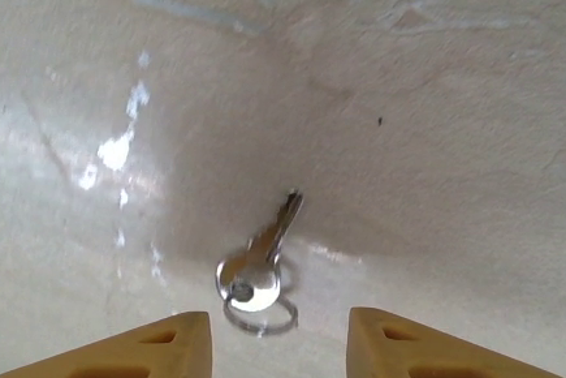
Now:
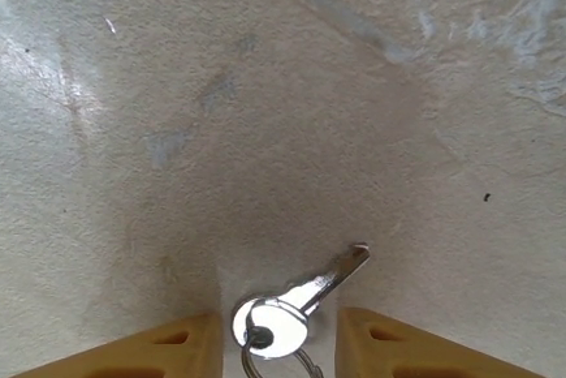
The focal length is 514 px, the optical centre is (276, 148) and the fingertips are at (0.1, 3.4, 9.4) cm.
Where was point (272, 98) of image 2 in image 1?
[177, 91]
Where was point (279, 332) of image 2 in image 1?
[257, 285]
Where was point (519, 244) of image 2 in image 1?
[430, 154]
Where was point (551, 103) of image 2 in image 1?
[394, 27]
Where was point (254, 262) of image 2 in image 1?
[216, 228]
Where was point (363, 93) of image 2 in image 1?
[242, 66]
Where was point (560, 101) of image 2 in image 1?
[401, 23]
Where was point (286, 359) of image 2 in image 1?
[269, 308]
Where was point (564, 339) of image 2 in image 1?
[519, 234]
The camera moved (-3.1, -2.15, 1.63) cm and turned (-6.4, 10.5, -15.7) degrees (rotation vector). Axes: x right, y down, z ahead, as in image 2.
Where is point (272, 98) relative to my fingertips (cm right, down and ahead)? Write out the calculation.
In image 1: (177, 91)
Lens distortion: small
Corrected for the turn = (177, 91) rotated by (6.4, -10.5, 15.7) degrees = (102, -12)
Shift in x = 102 - 272 = -170 px
Pixels from centre = 102 - 276 = -174 px
Depth = (focal length × move right - pixels from centre × move ahead) / shift = (514 × (-3.1) - (-174) × 1.63) / (-170) = (-1593.4 - (-283.62)) / (-170) = -1309.78 / (-170) = 7.7 cm
Right of the camera = (x - centre x) × depth / focal length = (272 - 276) × 7.7 / 514 = -0.1 cm
Down from the camera = (y - centre y) × depth / focal length = (98 - 148) × 7.7 / 514 = -0.7 cm
Offset = (right, down, depth) - fingertips = (-0.1, -0.7, 7.7) - (0.1, 3.4, 9.4) = (-0.2, -4.1, -1.7) cm
Would closing now pinch that exact spot? no
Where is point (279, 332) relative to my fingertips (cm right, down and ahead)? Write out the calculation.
In image 1: (257, 285)
Lens distortion: small
Corrected for the turn = (257, 285) rotated by (6.4, -10.5, 15.7) degrees = (134, 206)
Shift in x = 134 - 279 = -145 px
Pixels from centre = 134 - 276 = -142 px
Depth = (focal length × move right - pixels from centre × move ahead) / shift = (514 × (-3.1) - (-142) × 1.63) / (-145) = (-1593.4 - (-231.46)) / (-145) = -1361.94 / (-145) = 9.4 cm
Right of the camera = (x - centre x) × depth / focal length = (279 - 276) × 9.4 / 514 = 0.1 cm
Down from the camera = (y - centre y) × depth / focal length = (332 - 148) × 9.4 / 514 = 3.4 cm
Offset = (right, down, depth) - fingertips = (0.1, 3.4, 9.4) - (0.1, 3.4, 9.4) = (0.0, 0.0, 0.0) cm
Would closing now pinch that exact spot? yes
